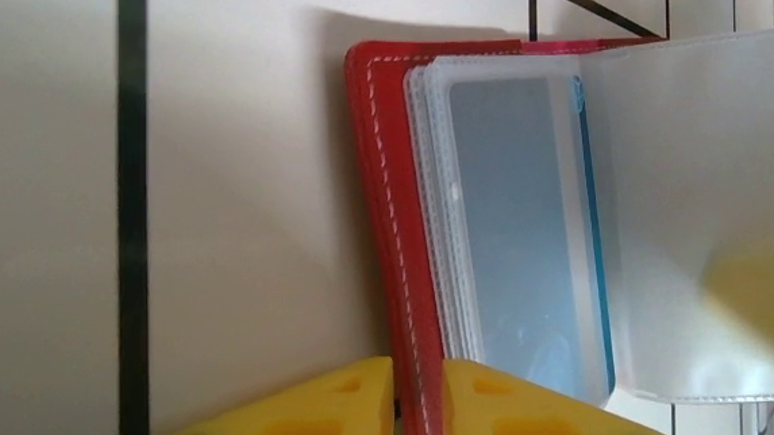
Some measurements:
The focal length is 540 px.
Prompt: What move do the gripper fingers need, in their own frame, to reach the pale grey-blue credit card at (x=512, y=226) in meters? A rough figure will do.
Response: right by 0.02 m; up by 0.01 m; forward by 0.03 m

